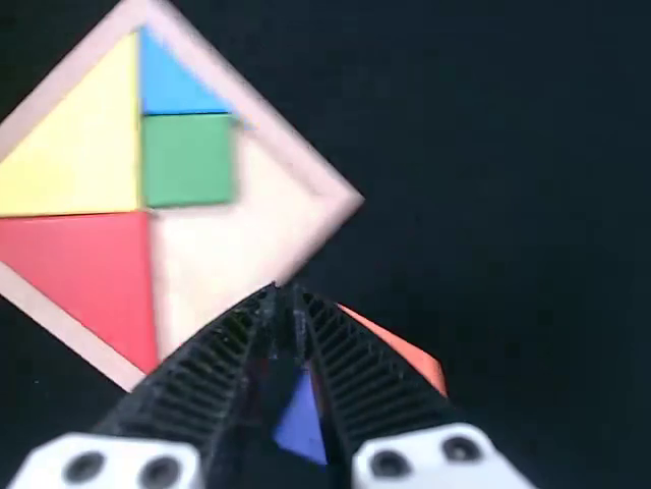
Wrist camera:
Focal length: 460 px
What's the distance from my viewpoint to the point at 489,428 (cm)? Around 21.3 cm.
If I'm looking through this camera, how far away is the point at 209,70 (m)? 0.187 m, roughly.
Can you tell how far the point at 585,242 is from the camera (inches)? It's about 8.5 in away.
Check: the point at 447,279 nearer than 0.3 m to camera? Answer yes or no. yes
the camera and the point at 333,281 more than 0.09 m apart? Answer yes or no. yes
